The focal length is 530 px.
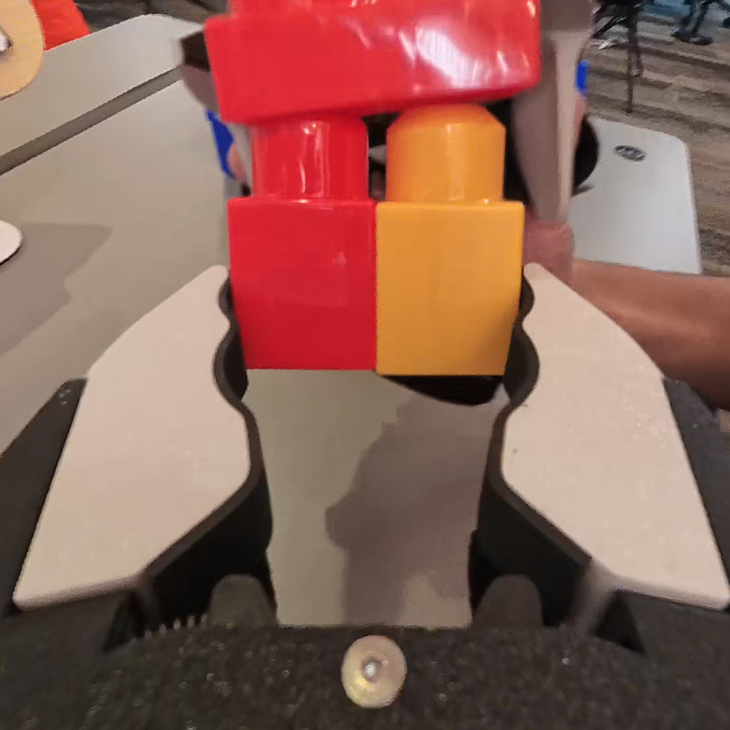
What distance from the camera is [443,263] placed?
0.360 feet

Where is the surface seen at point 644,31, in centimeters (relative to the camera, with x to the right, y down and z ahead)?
(184.3, -220.2, 314.9)

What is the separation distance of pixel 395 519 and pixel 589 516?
0.708 feet

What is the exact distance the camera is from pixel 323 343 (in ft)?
0.38

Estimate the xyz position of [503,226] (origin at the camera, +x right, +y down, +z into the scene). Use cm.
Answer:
(2.9, -3.0, 10.7)

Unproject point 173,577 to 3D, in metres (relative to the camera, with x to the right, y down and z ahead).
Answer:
(-0.023, 0.025, 0.067)

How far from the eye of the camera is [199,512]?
2.79 inches

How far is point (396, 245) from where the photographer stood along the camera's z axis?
0.11 meters

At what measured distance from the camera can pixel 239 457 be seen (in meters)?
0.08

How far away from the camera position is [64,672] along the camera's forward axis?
57 mm

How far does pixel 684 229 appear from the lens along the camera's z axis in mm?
462

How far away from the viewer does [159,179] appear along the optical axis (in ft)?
1.49

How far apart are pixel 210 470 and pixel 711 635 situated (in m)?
0.06

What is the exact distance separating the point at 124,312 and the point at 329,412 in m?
0.16

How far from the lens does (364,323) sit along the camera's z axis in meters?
0.12
